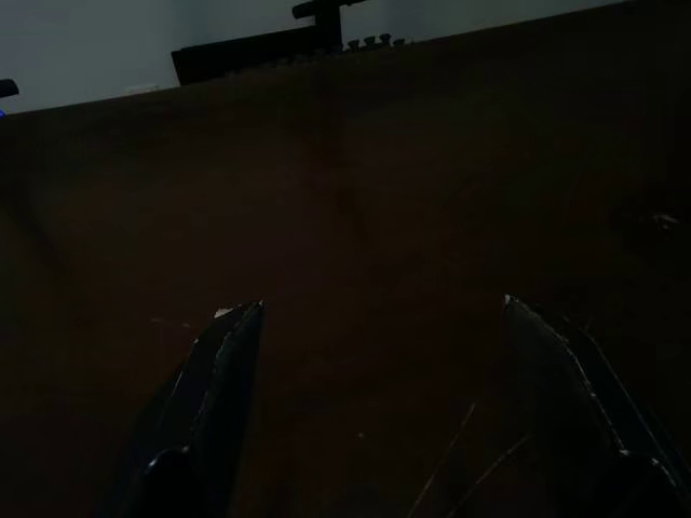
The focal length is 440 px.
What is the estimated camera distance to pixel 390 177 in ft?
1.18

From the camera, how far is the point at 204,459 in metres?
0.07

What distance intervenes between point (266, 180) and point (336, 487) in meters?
0.26

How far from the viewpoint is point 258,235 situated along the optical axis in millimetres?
313

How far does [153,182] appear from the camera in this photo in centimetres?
38.0

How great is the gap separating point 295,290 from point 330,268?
0.03m

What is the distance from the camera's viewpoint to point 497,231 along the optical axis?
30.0cm

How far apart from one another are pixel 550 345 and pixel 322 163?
0.32 metres

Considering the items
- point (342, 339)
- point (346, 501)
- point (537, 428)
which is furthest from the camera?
point (342, 339)

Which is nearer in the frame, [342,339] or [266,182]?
[342,339]

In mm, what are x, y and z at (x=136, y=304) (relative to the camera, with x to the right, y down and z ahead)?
(-130, 29, 268)

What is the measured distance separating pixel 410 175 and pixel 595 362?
0.29 m

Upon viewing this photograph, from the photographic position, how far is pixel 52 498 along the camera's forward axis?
0.600 feet

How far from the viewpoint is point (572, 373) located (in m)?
0.08

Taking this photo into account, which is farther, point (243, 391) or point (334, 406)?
point (334, 406)

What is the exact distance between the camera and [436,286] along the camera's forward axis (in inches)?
10.35

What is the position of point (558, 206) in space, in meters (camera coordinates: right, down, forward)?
(0.149, -0.036, 0.316)

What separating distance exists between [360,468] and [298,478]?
2.6 cm

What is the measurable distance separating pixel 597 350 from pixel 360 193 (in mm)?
275

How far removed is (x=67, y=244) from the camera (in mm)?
321

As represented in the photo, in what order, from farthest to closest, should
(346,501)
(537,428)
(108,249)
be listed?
(108,249), (346,501), (537,428)

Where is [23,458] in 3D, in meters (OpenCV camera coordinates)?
(-0.146, 0.090, 0.197)
